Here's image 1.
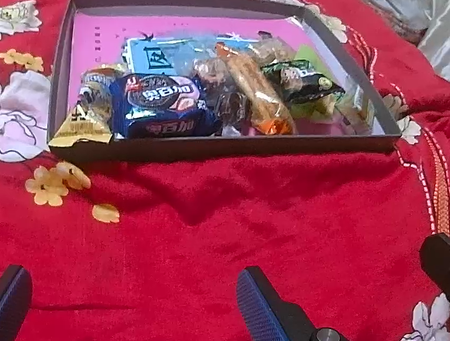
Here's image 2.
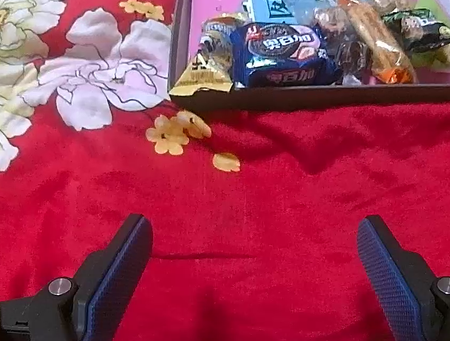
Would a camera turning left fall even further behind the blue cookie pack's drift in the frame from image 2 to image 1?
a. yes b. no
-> b
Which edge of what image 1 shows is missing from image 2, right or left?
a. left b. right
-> b
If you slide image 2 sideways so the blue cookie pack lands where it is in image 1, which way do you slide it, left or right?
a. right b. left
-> b
